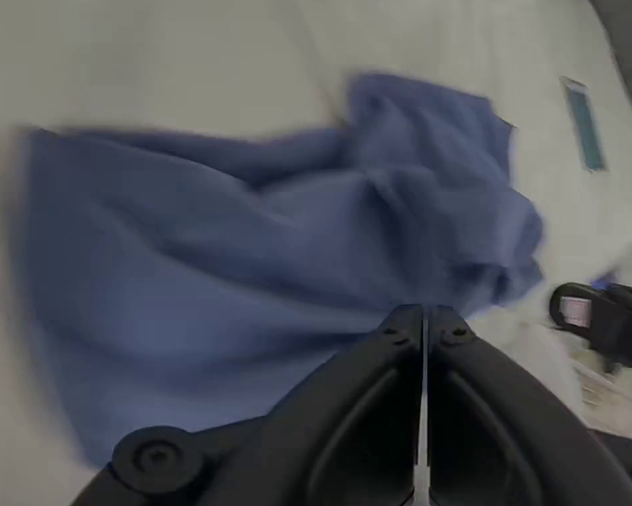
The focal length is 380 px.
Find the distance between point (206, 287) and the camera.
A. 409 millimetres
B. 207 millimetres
B.
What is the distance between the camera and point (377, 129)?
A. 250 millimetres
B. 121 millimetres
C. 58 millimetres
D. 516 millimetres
A.
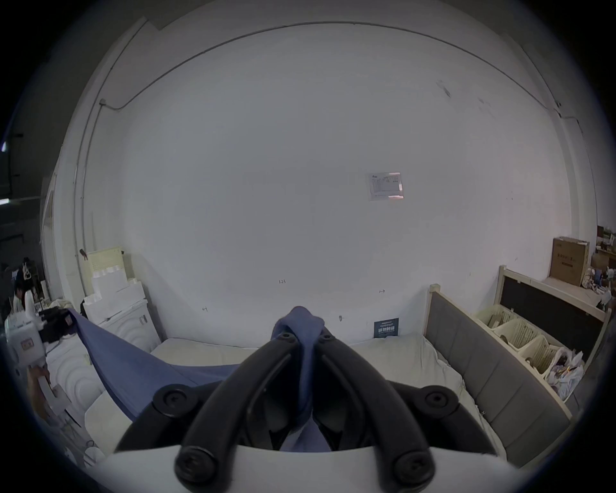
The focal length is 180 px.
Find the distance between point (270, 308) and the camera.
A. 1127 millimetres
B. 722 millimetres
A.
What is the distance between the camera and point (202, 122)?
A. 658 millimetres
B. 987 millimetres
B.
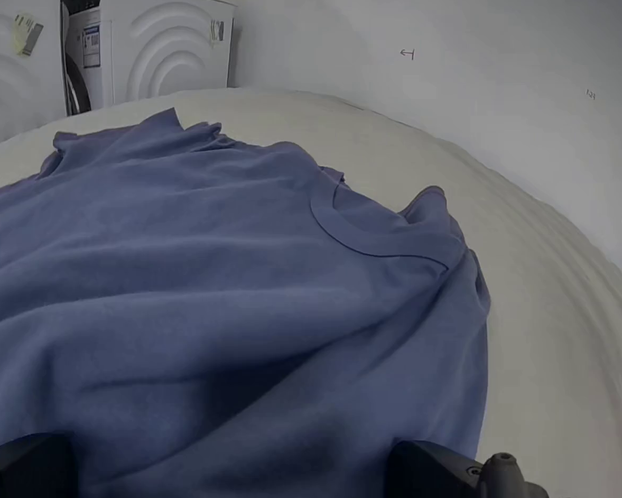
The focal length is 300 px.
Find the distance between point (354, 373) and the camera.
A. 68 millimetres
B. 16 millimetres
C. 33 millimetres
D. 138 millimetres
D.
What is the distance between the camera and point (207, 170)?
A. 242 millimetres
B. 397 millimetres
A.
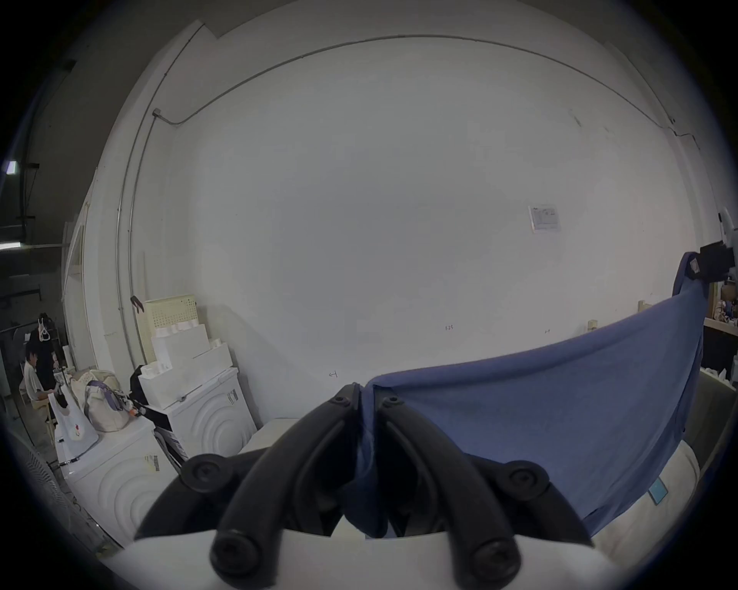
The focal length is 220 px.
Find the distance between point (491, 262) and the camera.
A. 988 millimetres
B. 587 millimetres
A.
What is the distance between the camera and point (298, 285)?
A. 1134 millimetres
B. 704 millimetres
A.
